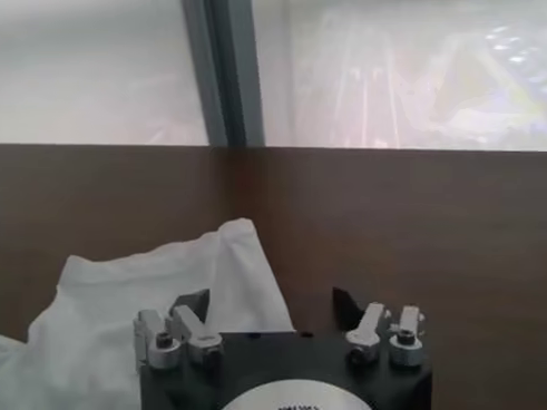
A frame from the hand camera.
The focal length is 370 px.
[request] How far from the camera would you say the white fabric at (153, 301) is in cm?
[reply] ~26.3cm
[request] Estimate the distance between the camera and the point at (136, 125). (Unit: cm)
[reply] ~66.5cm
[request] Hey, which is nearer the camera, the point at (309, 284) or the point at (433, 94)?
[reply] the point at (309, 284)
